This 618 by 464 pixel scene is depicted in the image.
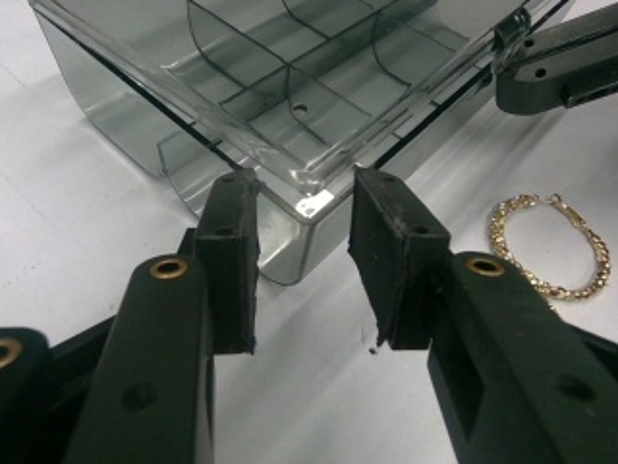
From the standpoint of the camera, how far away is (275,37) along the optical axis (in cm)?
20.5

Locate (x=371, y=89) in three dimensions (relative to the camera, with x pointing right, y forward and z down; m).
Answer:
(0.028, 0.194, -0.065)

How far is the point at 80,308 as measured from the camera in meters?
0.122

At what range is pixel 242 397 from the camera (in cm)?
11.6

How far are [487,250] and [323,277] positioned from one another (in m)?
0.062

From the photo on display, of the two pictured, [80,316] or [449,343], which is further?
[80,316]

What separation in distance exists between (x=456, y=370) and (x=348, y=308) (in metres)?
0.065

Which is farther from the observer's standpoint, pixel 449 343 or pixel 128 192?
pixel 128 192

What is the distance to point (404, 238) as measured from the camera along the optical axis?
76mm

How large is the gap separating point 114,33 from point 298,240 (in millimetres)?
119

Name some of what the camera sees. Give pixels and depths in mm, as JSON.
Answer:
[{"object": "box", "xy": [279, 87], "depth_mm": 185}]

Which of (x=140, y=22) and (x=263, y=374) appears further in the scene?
(x=140, y=22)

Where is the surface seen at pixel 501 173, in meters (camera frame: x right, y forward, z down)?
(0.079, 0.178, -0.024)

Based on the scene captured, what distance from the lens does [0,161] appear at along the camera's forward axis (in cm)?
14.7

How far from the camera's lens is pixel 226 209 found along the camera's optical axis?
83mm

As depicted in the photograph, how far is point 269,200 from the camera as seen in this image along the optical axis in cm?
9.5

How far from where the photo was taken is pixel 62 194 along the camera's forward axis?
14.3cm

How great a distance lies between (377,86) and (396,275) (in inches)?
5.55
